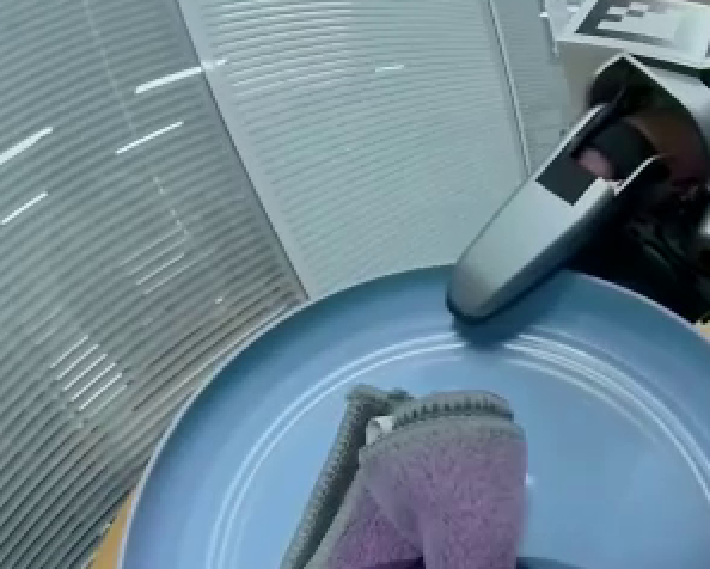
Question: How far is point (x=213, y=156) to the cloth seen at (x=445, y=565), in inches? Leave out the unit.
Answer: 32.5

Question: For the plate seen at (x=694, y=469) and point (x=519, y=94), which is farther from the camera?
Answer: point (x=519, y=94)

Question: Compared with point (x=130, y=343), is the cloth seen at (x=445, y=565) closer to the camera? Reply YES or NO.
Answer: YES

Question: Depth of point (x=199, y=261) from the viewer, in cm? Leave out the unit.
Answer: 75.3

